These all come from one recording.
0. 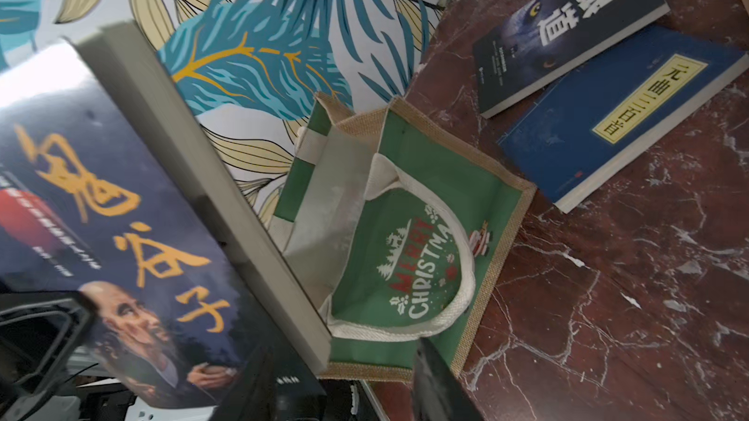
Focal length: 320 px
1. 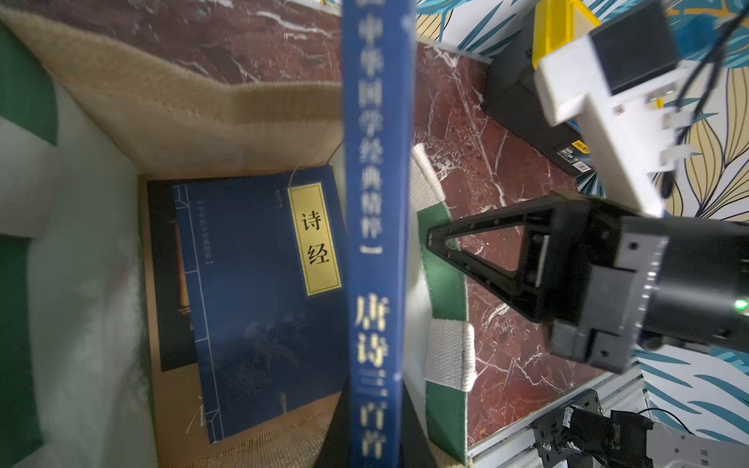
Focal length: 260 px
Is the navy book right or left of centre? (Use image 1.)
left

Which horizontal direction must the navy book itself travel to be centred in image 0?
left

